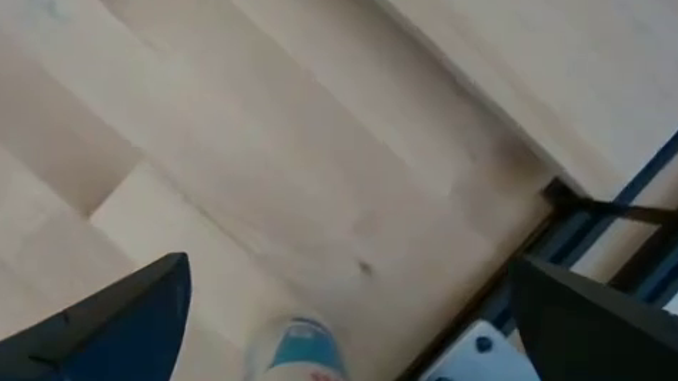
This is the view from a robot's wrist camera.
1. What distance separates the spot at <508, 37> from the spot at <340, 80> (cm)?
About 8.7 centimetres.
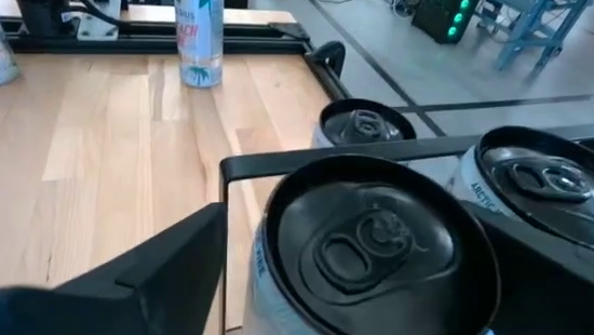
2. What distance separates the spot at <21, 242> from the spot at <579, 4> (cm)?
About 362.8 centimetres.
